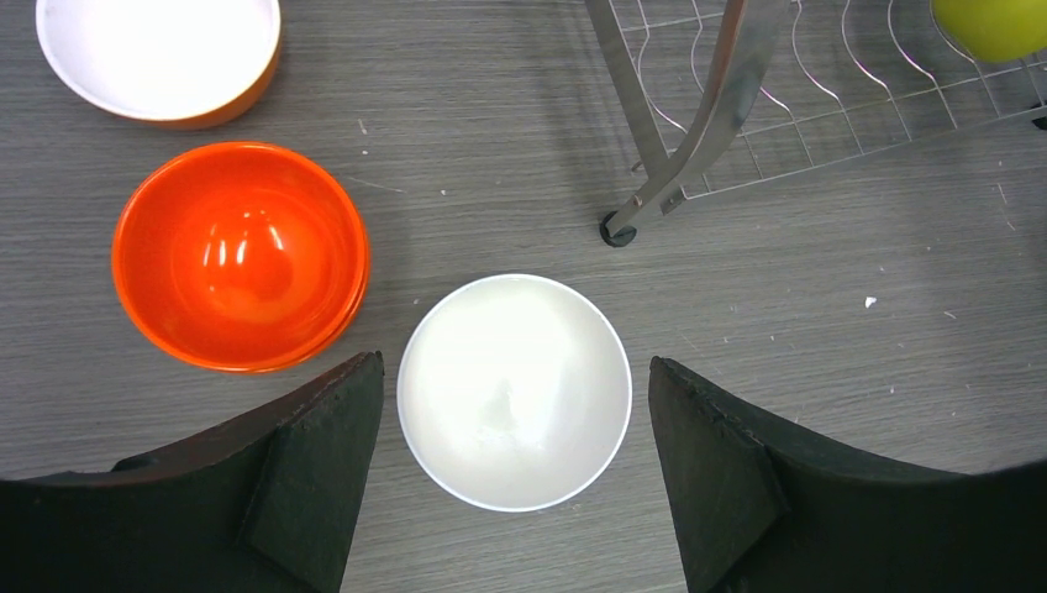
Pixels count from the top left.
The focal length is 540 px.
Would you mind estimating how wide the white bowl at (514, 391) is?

117 mm.

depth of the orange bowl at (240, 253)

276 mm.

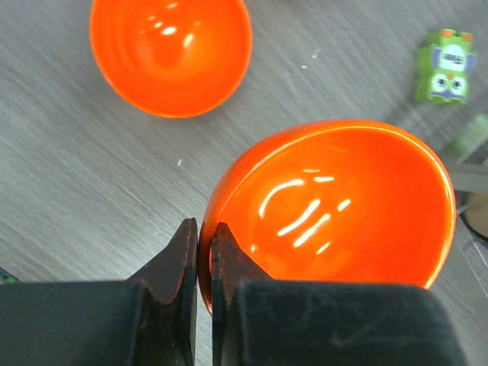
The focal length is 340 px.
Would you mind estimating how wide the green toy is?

57 mm.

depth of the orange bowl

174 mm.

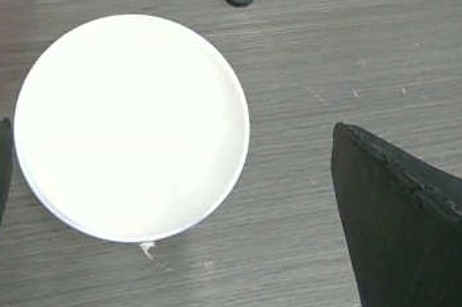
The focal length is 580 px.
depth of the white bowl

293 mm.

